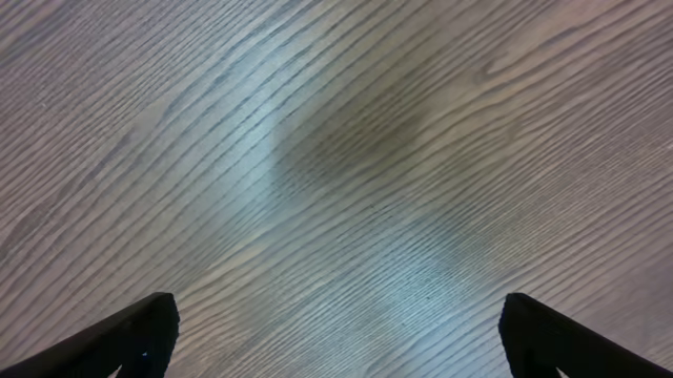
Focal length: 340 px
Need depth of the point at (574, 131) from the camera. 27.2 cm
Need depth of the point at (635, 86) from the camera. 26.6 cm
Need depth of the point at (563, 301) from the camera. 31.2 cm
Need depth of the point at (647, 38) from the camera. 25.8 cm
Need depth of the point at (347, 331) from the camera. 30.6 cm
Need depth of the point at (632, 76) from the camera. 26.4 cm
